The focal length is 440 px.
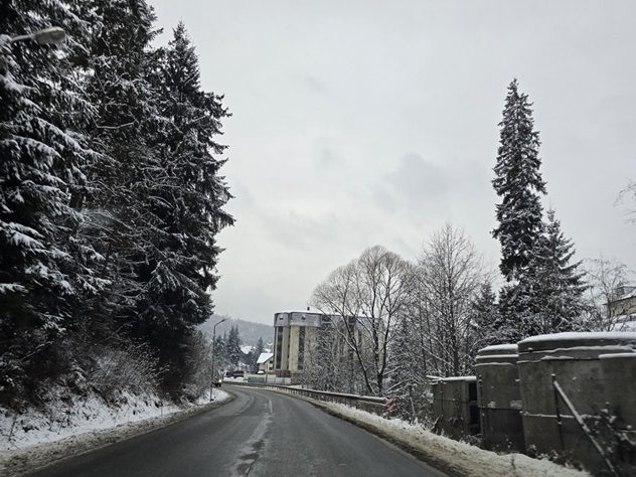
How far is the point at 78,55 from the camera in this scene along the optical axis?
11099 millimetres

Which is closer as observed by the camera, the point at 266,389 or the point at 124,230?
the point at 124,230

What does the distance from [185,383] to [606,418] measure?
2500 cm

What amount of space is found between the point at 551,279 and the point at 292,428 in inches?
534

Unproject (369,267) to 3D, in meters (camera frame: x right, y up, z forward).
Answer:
(4.80, -2.66, 40.62)

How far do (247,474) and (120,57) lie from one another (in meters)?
13.3

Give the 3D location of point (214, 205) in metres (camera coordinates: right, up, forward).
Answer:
(-5.53, 1.75, 23.67)

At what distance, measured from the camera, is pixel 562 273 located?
2408cm

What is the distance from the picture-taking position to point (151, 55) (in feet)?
55.4

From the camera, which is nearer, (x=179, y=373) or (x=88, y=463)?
(x=88, y=463)

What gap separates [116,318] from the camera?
67.8ft

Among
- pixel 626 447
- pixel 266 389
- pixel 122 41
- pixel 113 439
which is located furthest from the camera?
pixel 266 389

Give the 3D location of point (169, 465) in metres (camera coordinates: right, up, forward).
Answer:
(-2.52, -3.85, 7.49)

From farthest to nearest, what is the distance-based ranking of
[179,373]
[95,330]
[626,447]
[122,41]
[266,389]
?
[266,389] > [179,373] > [95,330] > [122,41] > [626,447]

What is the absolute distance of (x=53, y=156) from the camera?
338 inches

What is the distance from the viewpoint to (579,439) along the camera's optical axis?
687cm

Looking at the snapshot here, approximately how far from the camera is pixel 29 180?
27.7ft

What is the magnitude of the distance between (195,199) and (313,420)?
1196 centimetres

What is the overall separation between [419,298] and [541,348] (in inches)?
809

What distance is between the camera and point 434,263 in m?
26.4

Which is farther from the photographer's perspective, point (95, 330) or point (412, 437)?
point (95, 330)

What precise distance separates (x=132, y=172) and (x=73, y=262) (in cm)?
493

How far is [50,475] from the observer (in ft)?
21.4
